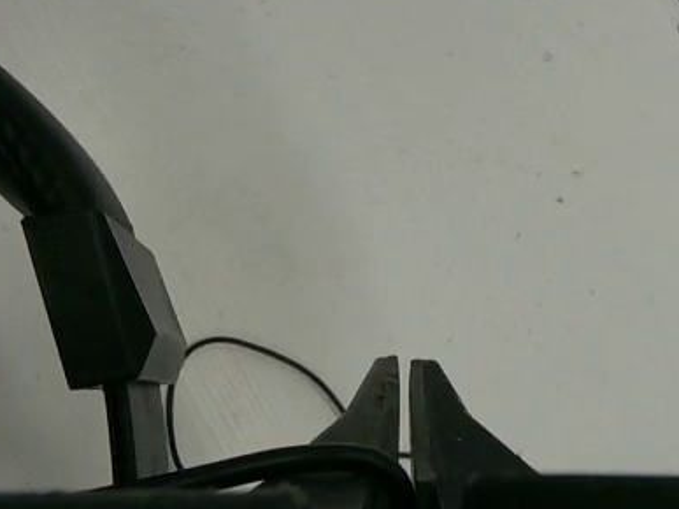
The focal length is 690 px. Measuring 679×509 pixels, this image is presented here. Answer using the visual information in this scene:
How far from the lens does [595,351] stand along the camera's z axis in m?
0.48

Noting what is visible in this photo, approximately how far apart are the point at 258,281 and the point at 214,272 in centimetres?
2.5

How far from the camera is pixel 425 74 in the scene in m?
0.46

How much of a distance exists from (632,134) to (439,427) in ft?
1.59

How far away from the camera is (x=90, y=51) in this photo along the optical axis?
39.1 centimetres

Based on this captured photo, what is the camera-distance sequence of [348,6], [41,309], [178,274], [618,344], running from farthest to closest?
[618,344], [348,6], [178,274], [41,309]

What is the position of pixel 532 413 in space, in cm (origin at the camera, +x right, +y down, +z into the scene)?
(13.0, 10.7, 45.3)

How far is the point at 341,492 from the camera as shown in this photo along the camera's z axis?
0.08 m

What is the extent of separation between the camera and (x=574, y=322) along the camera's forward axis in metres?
0.47

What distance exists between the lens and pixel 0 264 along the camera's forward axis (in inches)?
14.21

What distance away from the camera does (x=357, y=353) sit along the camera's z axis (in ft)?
1.37

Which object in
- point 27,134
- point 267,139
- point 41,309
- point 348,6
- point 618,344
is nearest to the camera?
point 27,134

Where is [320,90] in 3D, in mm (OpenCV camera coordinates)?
(-11, -102, 434)

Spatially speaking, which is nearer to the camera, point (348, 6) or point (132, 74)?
point (132, 74)

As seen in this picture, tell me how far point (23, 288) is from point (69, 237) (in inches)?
11.43

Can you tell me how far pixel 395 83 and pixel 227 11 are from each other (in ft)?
0.37

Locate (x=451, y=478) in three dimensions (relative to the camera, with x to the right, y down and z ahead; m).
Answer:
(0.013, 0.027, 0.081)

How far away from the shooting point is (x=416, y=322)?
434mm

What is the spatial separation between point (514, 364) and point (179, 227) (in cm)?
23.2

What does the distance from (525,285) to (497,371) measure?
63mm

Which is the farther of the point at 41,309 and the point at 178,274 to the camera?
the point at 178,274

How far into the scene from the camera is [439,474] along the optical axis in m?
0.08
